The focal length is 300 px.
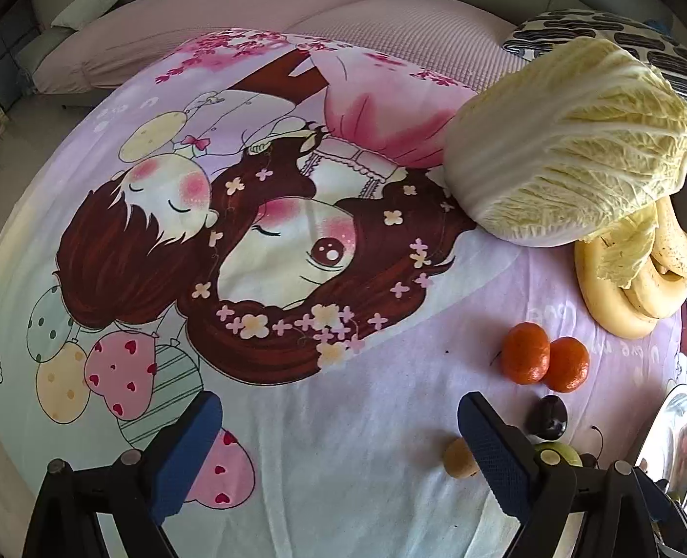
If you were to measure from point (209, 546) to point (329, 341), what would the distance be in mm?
155

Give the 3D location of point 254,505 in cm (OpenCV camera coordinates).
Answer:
(-5.1, 12.7, 12.8)

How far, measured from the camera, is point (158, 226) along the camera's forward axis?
183 millimetres

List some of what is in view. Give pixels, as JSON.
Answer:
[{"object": "black-and-white patterned pillow", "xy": [633, 44]}]

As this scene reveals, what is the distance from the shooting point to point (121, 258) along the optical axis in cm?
17.3

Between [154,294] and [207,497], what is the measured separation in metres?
0.13

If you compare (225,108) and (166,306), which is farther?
(225,108)

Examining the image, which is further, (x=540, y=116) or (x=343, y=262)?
(x=343, y=262)

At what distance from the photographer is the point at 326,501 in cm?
13.3

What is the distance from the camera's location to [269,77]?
0.808 ft

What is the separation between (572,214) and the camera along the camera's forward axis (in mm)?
121

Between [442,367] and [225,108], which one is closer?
[442,367]

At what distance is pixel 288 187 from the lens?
0.20 metres

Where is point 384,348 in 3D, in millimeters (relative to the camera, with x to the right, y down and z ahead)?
(24, 39, 167)

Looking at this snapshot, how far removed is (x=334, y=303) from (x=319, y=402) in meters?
0.06

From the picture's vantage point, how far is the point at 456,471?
13.0 cm

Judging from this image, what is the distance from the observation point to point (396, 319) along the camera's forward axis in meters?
0.17

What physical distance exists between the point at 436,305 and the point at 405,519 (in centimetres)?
13.3
